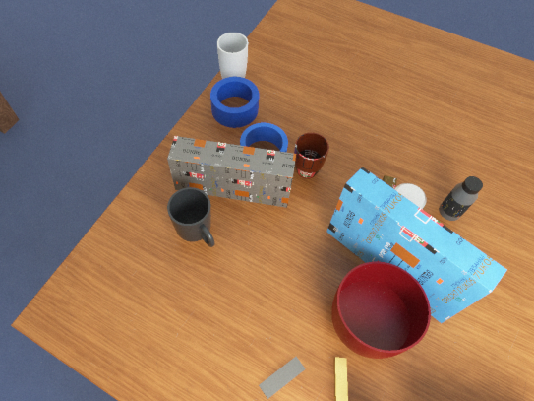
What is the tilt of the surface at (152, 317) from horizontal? 0°
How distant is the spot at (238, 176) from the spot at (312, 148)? 18.3 centimeters
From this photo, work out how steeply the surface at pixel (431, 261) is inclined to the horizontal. 90°
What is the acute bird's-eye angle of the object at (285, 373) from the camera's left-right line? 37°
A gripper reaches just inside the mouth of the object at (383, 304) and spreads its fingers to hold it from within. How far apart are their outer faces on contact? 13.7 centimeters
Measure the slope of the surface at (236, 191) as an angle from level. 90°
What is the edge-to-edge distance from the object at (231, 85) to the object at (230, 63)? 1.2 centimeters
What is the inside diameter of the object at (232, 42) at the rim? 6.0 centimeters
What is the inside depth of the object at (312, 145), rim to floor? 7.7 centimeters
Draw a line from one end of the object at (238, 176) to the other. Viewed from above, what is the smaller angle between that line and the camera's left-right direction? 9°
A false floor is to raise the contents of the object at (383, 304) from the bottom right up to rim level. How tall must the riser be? 7.3 centimeters
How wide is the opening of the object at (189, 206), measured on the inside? 7.0 centimeters
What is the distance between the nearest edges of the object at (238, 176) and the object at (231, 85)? 12.3 centimeters
